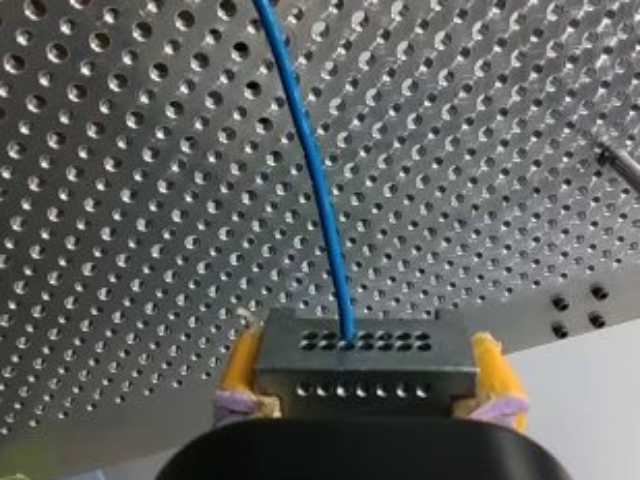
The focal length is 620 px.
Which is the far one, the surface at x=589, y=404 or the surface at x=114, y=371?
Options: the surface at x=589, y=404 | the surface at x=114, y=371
the surface at x=589, y=404
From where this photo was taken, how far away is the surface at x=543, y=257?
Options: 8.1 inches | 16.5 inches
16.5 inches
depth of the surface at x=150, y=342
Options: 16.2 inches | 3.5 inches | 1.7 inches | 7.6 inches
16.2 inches
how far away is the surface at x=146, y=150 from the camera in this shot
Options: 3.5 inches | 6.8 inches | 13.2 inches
13.2 inches
